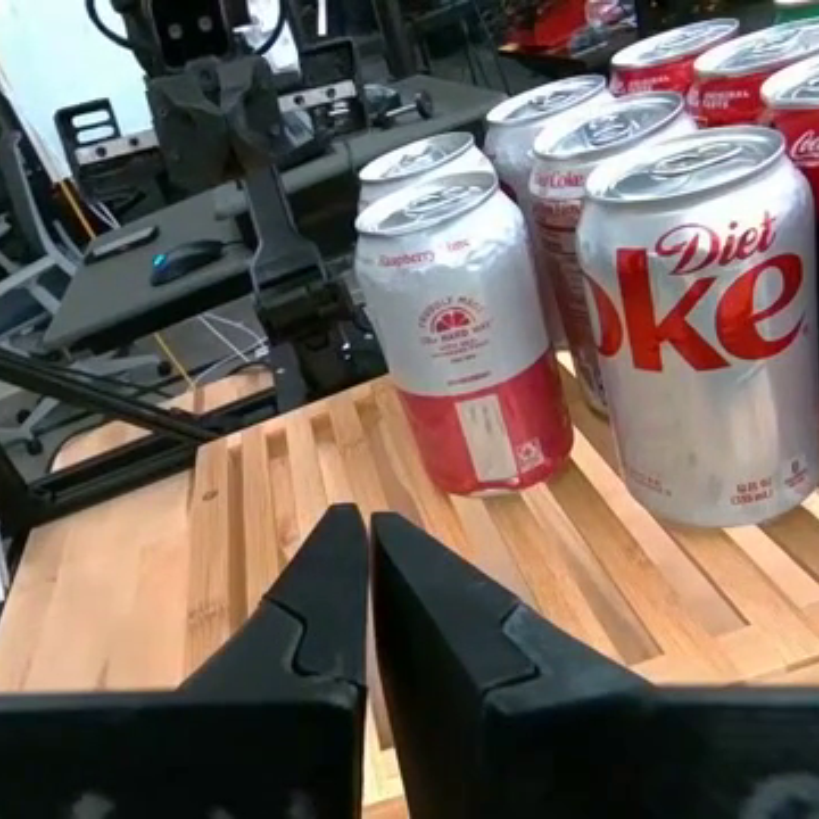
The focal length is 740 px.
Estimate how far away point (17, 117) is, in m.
3.259
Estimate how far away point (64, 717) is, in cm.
3.4
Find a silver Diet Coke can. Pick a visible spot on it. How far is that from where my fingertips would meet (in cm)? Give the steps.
Where the fingertips would meet: pixel (386, 536), depth ≈ 10.9 cm
Silver Diet Coke can: pixel (442, 155), depth ≈ 32.4 cm
Forward = object depth - fingertip depth = 32.4 - 10.9 = 21.5 cm
Right of the fingertips ≈ 4.6 cm
Down from the fingertips ≈ -13.1 cm
Straight-line distance = √(forward² + right² + down²) = √(21.5² + 4.6² + (-13.1)²) = 25.6 cm
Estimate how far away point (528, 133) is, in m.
0.322
